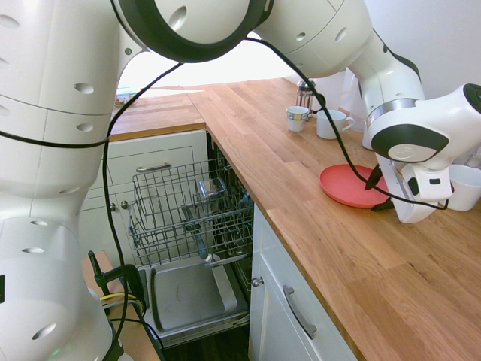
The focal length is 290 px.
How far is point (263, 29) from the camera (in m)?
0.306
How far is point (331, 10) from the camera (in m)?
0.285
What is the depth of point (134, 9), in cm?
19.5
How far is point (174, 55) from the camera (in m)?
0.220
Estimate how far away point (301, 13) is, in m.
0.281
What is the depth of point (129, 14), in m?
0.209
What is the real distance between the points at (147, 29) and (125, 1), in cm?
2.5
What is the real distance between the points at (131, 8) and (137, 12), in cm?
0.8
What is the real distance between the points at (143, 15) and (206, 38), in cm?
4.3
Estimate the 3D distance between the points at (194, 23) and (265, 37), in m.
0.146
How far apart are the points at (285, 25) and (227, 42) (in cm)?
10.7
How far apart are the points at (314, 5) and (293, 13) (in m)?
0.020
